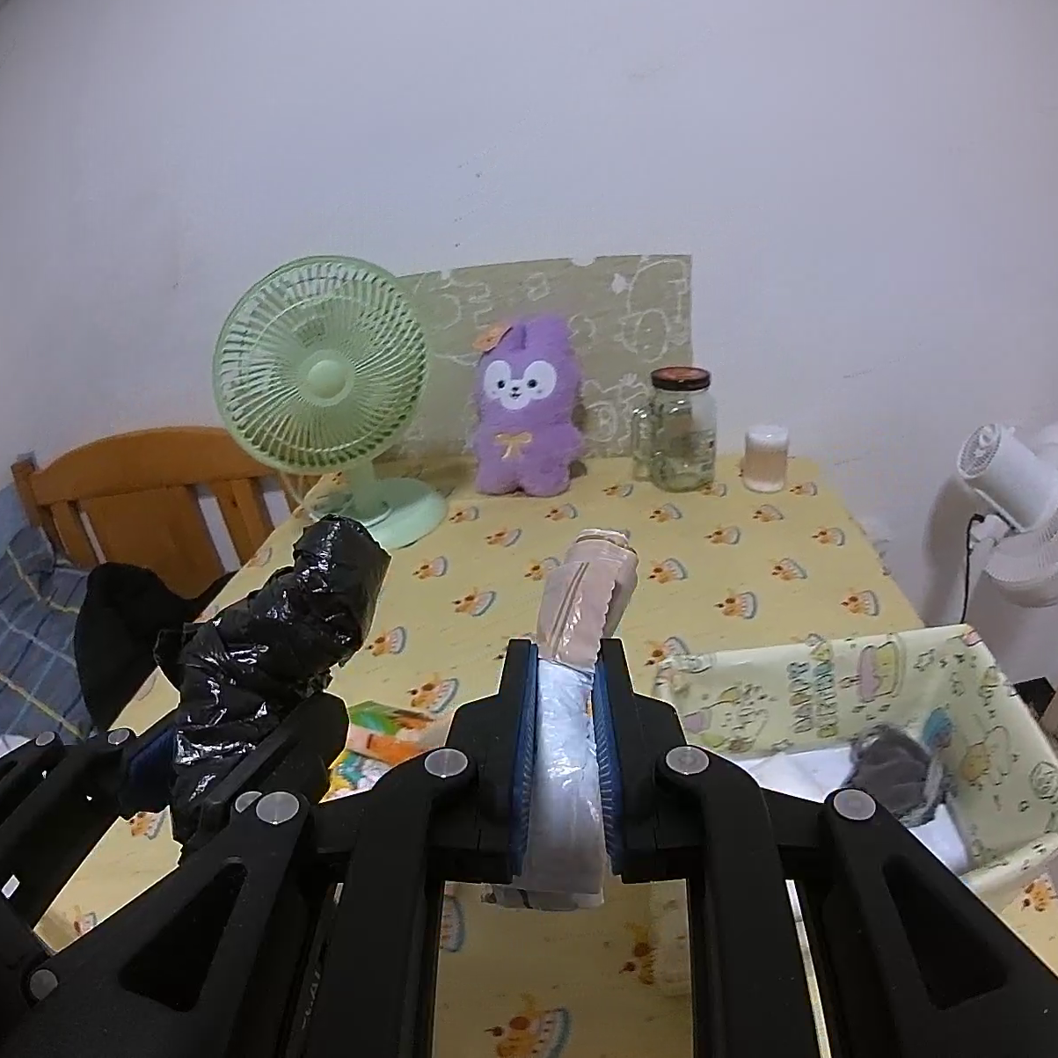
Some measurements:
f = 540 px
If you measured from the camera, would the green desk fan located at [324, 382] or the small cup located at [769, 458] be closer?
the green desk fan
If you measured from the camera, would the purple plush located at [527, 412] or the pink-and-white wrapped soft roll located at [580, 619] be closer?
the pink-and-white wrapped soft roll
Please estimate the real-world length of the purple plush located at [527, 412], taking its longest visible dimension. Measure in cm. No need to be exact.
22 cm
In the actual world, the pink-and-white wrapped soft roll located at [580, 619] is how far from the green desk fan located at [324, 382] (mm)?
421 mm
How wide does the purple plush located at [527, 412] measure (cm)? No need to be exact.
12 cm
